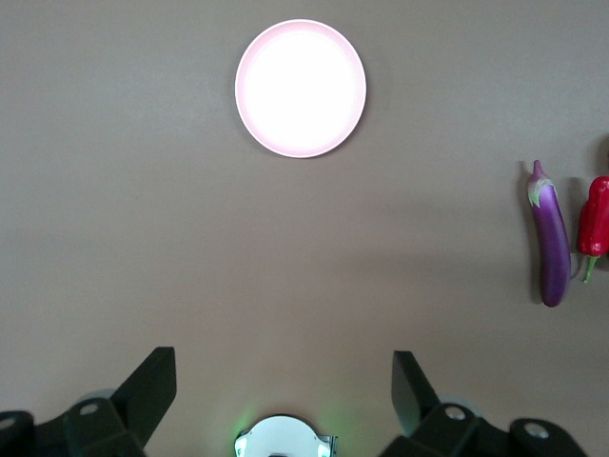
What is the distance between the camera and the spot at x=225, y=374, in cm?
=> 70 centimeters
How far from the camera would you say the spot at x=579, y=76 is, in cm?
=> 56 centimeters
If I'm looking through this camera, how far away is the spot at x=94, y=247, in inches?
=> 26 inches
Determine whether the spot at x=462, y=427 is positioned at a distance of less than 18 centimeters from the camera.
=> yep
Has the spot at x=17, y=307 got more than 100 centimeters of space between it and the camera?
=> nope
